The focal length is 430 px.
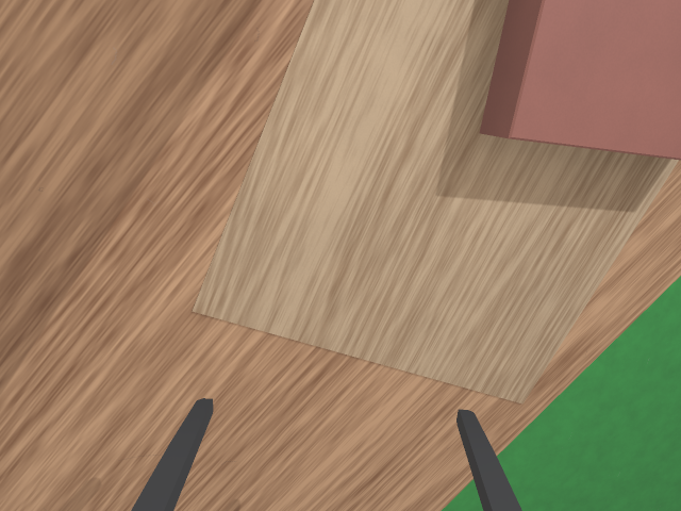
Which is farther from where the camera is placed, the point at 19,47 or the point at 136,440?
the point at 136,440

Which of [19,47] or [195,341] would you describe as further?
[195,341]

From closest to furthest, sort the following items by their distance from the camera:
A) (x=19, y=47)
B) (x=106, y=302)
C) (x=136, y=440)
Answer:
(x=19, y=47), (x=106, y=302), (x=136, y=440)

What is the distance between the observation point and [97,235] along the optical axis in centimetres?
17.7

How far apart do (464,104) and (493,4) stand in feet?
0.131

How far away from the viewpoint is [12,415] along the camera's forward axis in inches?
7.68

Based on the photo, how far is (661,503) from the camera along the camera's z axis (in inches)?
65.24

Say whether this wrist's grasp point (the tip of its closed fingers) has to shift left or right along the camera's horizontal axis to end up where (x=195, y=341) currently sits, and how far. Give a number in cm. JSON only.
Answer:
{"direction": "left", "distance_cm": 6.6}

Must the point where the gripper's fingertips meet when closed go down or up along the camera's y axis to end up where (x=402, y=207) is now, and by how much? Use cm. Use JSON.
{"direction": "up", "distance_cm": 7.1}

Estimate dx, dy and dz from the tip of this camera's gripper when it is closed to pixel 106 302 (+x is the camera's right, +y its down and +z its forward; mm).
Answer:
(-99, -29, 49)

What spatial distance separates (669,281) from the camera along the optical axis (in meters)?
0.259

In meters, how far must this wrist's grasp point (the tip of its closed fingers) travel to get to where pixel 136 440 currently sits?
0.131

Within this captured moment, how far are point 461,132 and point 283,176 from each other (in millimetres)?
82

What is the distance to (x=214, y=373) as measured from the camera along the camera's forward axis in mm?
211

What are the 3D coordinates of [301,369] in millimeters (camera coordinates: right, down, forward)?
(-20, 58, 222)

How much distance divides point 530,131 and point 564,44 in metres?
0.033

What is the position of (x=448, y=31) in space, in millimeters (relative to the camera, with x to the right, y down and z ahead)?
(44, -92, 179)

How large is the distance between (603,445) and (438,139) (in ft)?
5.453

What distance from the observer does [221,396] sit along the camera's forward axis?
0.216 meters

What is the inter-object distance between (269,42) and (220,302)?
111mm

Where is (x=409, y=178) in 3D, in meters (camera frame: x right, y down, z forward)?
(0.031, -0.035, 0.197)

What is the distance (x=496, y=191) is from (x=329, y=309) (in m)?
0.099

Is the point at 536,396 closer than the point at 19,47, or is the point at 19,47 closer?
the point at 19,47

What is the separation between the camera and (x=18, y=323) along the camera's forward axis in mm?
182

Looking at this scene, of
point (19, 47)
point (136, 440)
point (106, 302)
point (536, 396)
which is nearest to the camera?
point (19, 47)

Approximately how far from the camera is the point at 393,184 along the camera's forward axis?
0.197 meters

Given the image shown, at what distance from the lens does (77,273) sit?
18.0 cm
